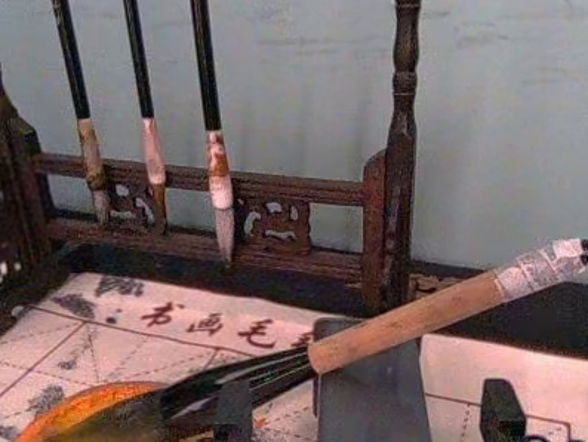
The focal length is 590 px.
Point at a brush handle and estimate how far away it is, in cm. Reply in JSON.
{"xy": [553, 264], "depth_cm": 20.9}
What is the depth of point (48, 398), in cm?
32.6
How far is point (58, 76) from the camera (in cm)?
49.1
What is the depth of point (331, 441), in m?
0.21
